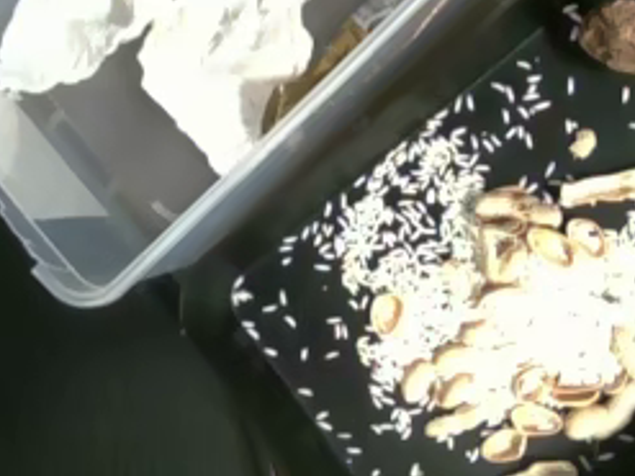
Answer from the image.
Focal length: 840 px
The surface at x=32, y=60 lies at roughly 39 centimetres from the camera.
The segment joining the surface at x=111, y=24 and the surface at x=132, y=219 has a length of 9 centimetres.
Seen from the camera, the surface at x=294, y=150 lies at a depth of 33 centimetres.
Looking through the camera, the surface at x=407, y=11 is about 28 centimetres away.
